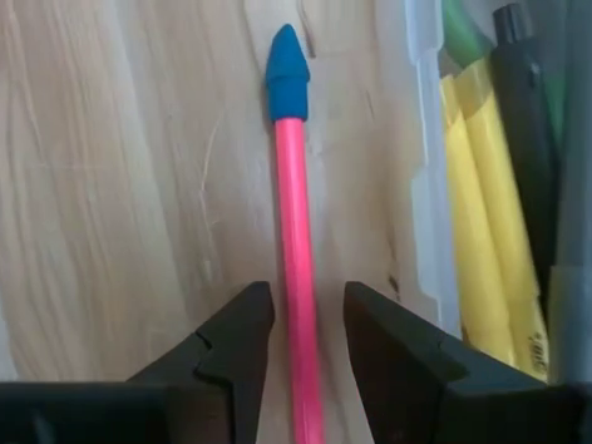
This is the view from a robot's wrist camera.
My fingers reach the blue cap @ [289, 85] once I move 0.006 m left, 0.054 m up and 0.004 m back.
